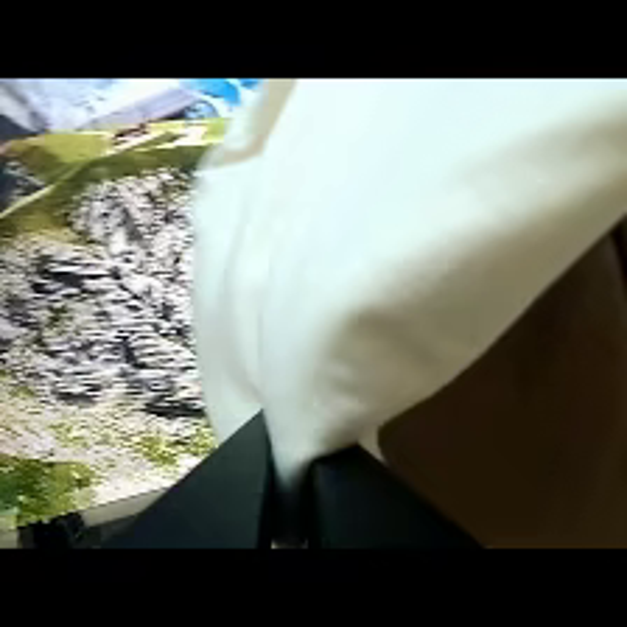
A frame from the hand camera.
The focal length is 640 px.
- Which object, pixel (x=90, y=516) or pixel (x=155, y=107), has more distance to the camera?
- pixel (x=90, y=516)
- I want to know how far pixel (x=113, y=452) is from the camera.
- about 564 mm
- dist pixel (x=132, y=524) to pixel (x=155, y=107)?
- about 437 mm
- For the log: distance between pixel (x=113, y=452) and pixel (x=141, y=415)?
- about 46 mm
